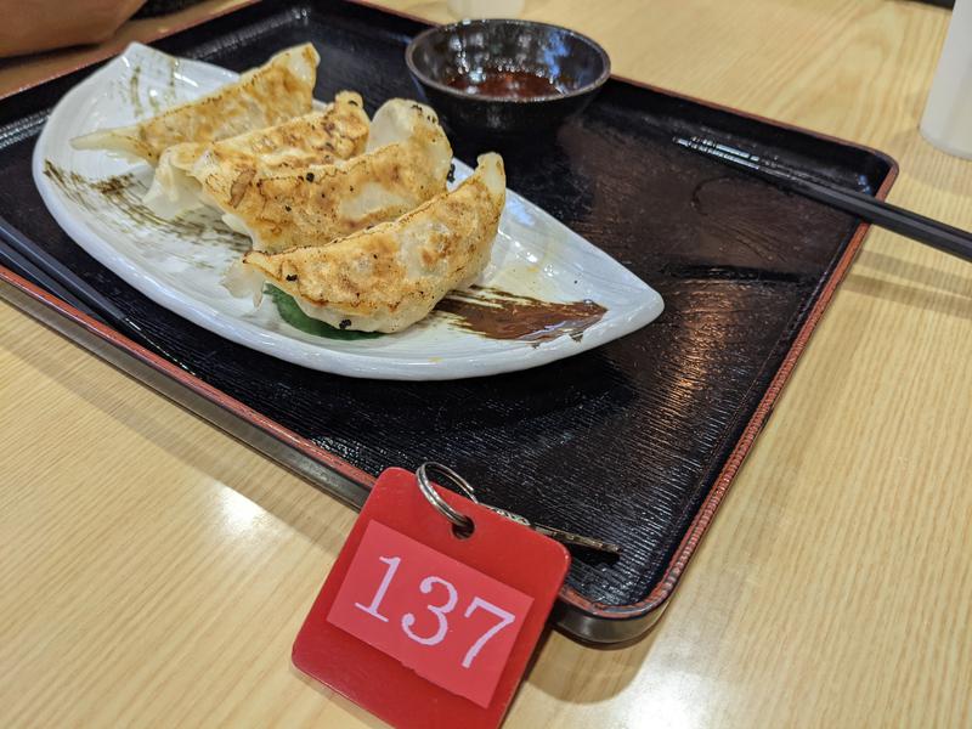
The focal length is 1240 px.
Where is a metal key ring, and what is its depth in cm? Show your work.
Location: (439, 499)
Endpoints: (423, 463), (472, 529)
Size in the image = √((472 − 423)² + (529 − 463)²) = 82 px
Physical size ≈ 2.2 cm
Distance from the camera = focal length × physical size / size in the image = 1240 × 2.2 / 82 = 33.3 cm
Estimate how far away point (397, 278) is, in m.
0.424
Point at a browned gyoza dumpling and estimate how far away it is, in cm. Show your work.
Location: (390, 260)
Endpoints: (235, 292), (502, 209)
Size in the image = √((502 − 235)² + (292 − 209)²) = 280 px
Physical size ≈ 9.6 cm
Distance from the camera = focal length × physical size / size in the image = 1240 × 9.6 / 280 = 42.5 cm
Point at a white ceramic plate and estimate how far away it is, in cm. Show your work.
Location: (213, 248)
Endpoints: (33, 160), (640, 326)
Size in the image = √((640 − 33)² + (326 − 160)²) = 629 px
Physical size ≈ 22.9 cm
Distance from the camera = focal length × physical size / size in the image = 1240 × 22.9 / 629 = 45.1 cm
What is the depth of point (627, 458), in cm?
39.7
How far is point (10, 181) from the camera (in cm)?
50.0
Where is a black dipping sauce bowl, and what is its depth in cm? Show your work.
Location: (507, 75)
Endpoints: (412, 73), (609, 75)
Size in the image = √((609 − 412)² + (75 − 73)²) = 197 px
Physical size ≈ 8.6 cm
Distance from the camera = focal length × physical size / size in the image = 1240 × 8.6 / 197 = 54.1 cm
